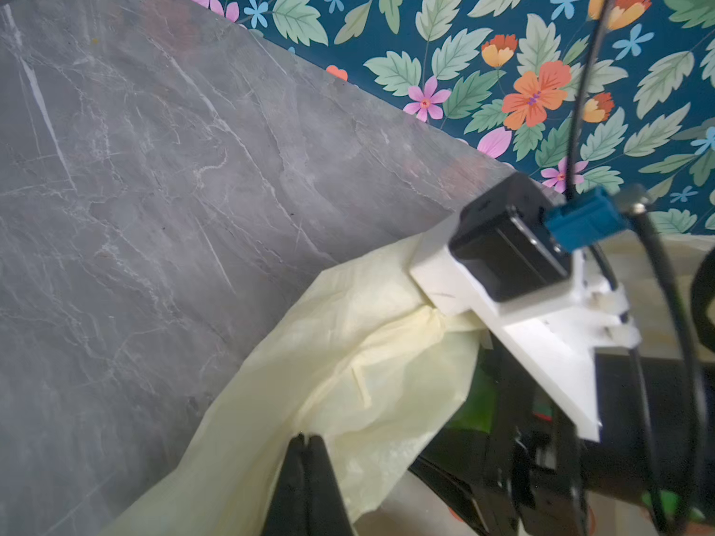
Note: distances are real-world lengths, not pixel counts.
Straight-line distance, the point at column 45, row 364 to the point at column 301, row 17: 45 centimetres.
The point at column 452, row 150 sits 45 centimetres from the camera.
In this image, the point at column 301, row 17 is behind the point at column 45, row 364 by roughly 27 centimetres.
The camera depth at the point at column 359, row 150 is 36 centimetres.
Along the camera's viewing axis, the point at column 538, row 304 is 11 centimetres out.
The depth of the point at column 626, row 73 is 45 centimetres.
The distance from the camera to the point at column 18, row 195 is 17 centimetres.
